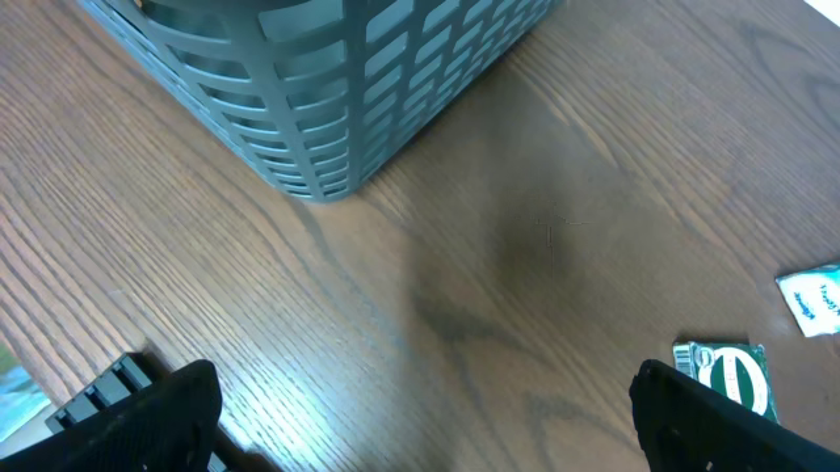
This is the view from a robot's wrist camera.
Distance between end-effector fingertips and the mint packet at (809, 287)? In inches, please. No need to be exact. 17
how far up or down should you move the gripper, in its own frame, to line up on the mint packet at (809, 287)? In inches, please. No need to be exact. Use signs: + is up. -5
